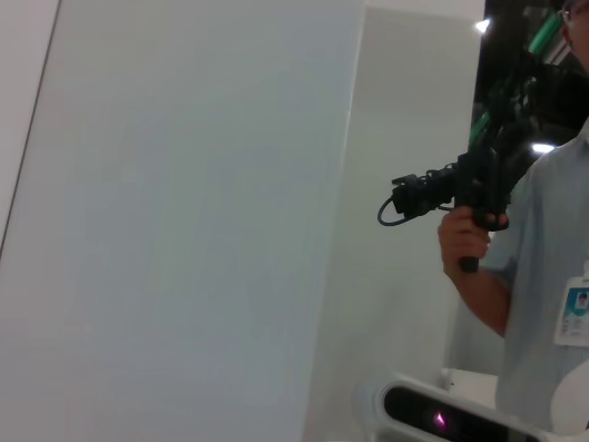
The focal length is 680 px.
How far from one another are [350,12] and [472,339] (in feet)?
4.566

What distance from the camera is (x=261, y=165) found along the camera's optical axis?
2.741ft

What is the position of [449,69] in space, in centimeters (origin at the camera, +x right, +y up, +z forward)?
(45.9, 45.0, 205.8)

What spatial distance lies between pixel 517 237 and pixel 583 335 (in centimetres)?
24.0

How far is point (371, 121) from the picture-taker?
79.21 inches

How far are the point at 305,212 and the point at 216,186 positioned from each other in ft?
0.371

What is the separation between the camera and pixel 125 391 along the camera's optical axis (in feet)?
2.500

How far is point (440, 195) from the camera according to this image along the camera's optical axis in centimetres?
108.3

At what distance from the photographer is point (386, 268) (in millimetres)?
1937

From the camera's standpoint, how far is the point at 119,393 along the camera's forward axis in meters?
0.761

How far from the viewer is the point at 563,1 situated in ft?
3.485

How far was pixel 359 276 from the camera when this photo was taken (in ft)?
6.311

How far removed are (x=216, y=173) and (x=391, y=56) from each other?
1357 millimetres

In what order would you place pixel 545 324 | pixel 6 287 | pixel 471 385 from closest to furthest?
1. pixel 6 287
2. pixel 545 324
3. pixel 471 385

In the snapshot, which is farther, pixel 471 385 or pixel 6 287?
pixel 471 385

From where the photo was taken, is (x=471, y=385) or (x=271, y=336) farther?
(x=471, y=385)

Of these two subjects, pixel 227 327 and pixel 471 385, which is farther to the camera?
pixel 471 385

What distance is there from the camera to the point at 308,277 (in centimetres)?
80.9

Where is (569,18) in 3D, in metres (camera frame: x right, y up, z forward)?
(0.412, 0.304, 1.053)

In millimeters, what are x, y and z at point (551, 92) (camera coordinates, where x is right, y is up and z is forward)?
(531, 265, 1444)

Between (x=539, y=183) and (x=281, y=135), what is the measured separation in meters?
0.527

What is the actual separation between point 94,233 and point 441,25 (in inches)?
61.93

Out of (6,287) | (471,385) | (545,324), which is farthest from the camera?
(471,385)
